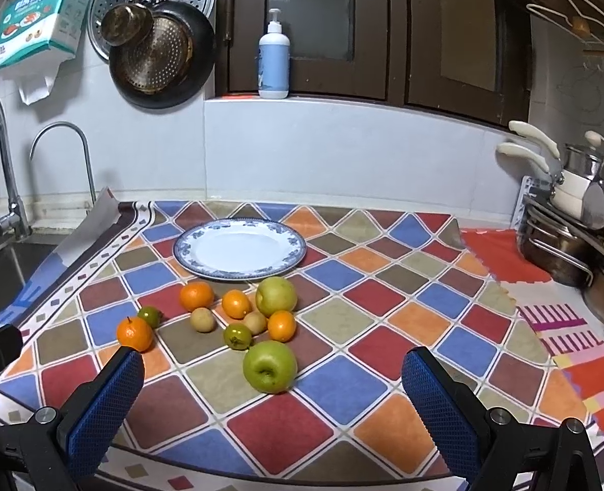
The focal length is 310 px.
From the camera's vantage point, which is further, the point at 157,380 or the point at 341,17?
the point at 341,17

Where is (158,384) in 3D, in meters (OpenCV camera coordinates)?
(-0.136, 0.135, 0.259)

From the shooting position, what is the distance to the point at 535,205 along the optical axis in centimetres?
54.4

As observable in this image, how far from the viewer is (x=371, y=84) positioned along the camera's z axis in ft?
1.944

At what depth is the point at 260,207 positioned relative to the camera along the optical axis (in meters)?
0.611

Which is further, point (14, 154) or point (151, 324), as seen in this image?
point (14, 154)

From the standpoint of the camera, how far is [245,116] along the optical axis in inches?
21.97

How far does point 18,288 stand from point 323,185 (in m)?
0.630

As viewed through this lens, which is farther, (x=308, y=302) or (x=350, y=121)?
(x=350, y=121)

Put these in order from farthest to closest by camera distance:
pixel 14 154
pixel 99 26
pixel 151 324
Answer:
pixel 14 154, pixel 99 26, pixel 151 324

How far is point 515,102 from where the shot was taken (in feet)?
1.937

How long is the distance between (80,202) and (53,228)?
0.097m

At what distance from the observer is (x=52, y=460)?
4.0 centimetres

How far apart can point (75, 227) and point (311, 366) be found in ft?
2.058

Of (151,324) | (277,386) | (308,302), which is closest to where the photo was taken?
(277,386)

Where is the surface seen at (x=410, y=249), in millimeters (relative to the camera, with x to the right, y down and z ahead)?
(203, 7, 565)

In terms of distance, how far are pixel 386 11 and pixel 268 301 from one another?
62.7cm

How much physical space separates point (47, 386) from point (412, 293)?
48.2 centimetres

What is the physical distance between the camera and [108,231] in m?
0.553

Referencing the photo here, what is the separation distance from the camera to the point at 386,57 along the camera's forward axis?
0.568 m

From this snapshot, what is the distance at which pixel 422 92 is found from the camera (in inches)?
23.50

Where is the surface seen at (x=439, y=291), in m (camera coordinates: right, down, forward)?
(0.212, 0.068, 0.446)

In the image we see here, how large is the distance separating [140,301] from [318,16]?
0.638 meters
